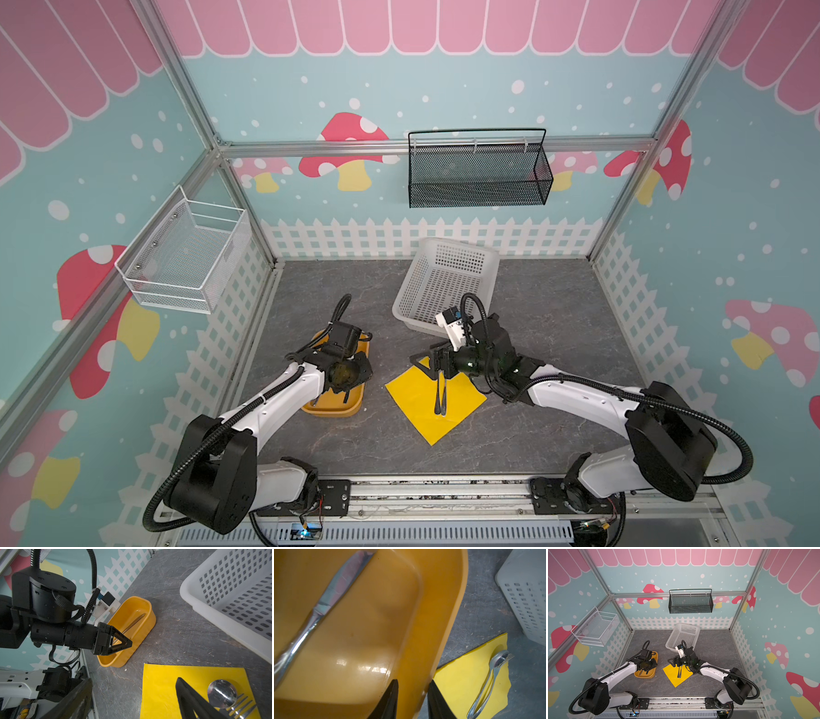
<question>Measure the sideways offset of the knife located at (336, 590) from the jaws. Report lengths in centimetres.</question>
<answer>8.0 centimetres to the left</answer>
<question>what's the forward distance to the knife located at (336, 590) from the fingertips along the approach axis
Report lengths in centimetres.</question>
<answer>approx. 4.9 centimetres</answer>
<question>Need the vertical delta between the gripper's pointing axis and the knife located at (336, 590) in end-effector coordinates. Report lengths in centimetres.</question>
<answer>7.9 centimetres up</answer>
